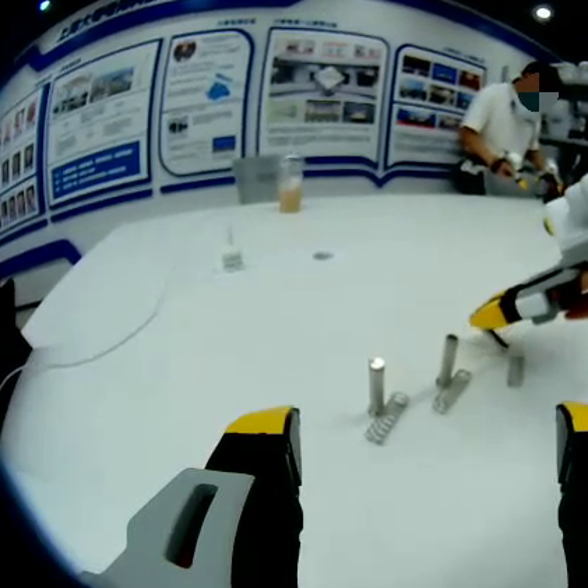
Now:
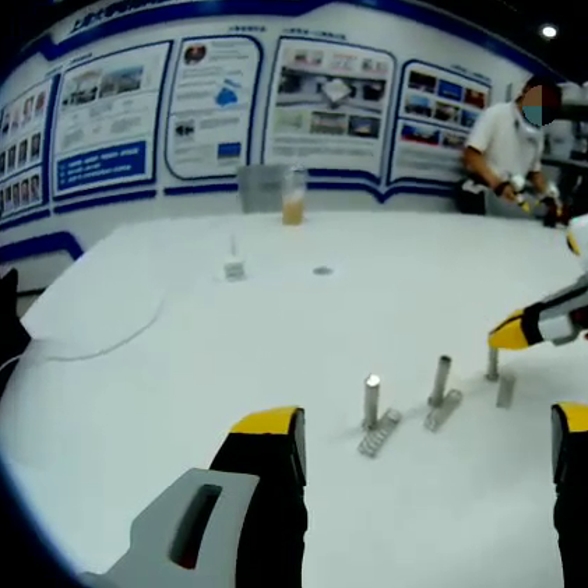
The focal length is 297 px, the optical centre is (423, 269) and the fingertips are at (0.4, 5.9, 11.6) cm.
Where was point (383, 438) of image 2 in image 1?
[390, 424]
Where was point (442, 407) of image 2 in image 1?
[450, 388]
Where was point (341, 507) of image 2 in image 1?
[346, 497]
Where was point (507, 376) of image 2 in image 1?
[516, 353]
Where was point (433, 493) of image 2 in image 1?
[443, 479]
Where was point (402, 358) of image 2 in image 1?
[404, 339]
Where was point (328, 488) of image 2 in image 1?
[333, 477]
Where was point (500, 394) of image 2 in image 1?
[511, 372]
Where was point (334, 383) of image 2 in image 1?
[335, 372]
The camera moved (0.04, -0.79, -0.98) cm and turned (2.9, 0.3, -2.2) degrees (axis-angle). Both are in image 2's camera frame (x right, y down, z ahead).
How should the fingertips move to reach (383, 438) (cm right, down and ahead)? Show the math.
Same point in image 1: (390, 424)
Lens distortion: too large to triangulate
Depth by eye ~ 22.8 cm
Right of the camera ~ -3.5 cm
Down from the camera ~ 14.8 cm
From the fingertips = (right, down, depth) - fingertips = (-3.5, 14.8, 22.8) - (0.4, 5.9, 11.6) = (-3.9, 8.9, 11.2) cm
If I closed now, would that point be between the fingertips? no
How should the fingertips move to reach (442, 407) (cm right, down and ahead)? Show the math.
Same point in image 1: (450, 388)
Lens distortion: small
Without the rotation = (450, 388) rotated by (-2.9, -0.3, 2.2) degrees = (444, 407)
Disparity in x = 444 - 442 = 2 px, too small to triangulate
Depth by eye ~ 27.2 cm
Right of the camera ~ 1.8 cm
Down from the camera ~ 13.7 cm
From the fingertips = (right, down, depth) - fingertips = (1.8, 13.7, 27.2) - (0.4, 5.9, 11.6) = (1.4, 7.8, 15.6) cm
If I closed now, would that point be between the fingertips? no
